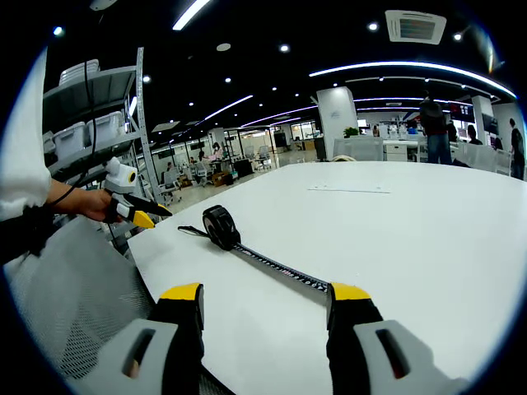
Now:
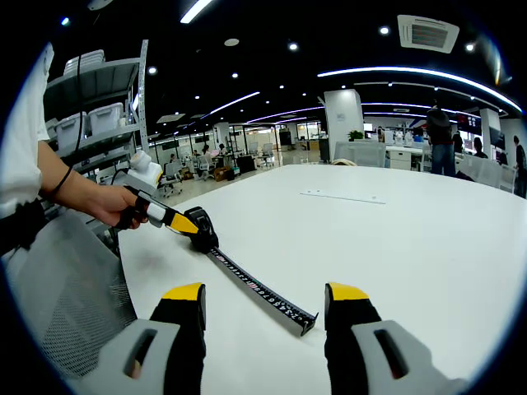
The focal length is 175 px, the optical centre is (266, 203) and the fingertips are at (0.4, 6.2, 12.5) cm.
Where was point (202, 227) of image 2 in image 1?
[225, 224]
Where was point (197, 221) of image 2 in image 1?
[219, 219]
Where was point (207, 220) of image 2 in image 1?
[229, 217]
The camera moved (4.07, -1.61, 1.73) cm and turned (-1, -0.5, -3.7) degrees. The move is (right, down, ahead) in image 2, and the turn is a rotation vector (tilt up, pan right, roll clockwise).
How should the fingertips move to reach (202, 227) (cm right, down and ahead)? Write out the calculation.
Same point in image 1: (225, 224)
Lens distortion: too large to triangulate
Estimated depth ≈ 32.3 cm
Right of the camera ≈ -12.5 cm
Down from the camera ≈ 4.6 cm
Offset = (right, down, depth) − fingertips = (-12.5, 4.6, 32.3) − (0.4, 6.2, 12.5) = (-12.9, -1.6, 19.8) cm
Would the fingertips close on that exact spot? no
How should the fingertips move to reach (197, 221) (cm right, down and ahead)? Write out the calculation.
Same point in image 1: (219, 219)
Lens distortion: too large to triangulate
Estimated depth ≈ 32.2 cm
Right of the camera ≈ -13.5 cm
Down from the camera ≈ 3.5 cm
Offset = (right, down, depth) − fingertips = (-13.5, 3.5, 32.2) − (0.4, 6.2, 12.5) = (-13.9, -2.7, 19.7) cm
Would the fingertips close on that exact spot? no
